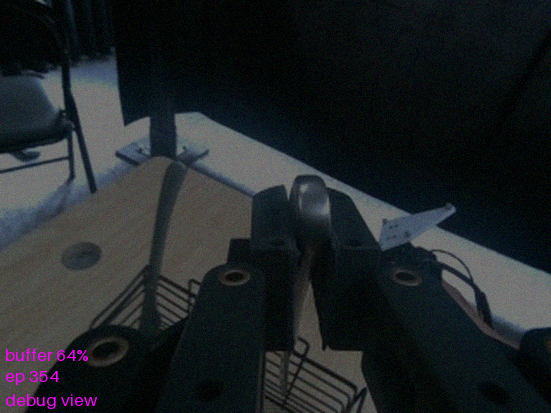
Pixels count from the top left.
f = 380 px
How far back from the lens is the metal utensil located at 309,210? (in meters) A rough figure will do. 0.09
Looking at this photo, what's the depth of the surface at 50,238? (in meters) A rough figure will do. 0.50
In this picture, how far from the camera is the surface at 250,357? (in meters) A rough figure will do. 0.05
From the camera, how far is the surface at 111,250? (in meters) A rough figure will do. 0.50
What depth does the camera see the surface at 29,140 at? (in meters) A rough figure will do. 0.96
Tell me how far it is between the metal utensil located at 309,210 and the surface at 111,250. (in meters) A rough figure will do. 0.48
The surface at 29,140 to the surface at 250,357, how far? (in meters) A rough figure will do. 1.13
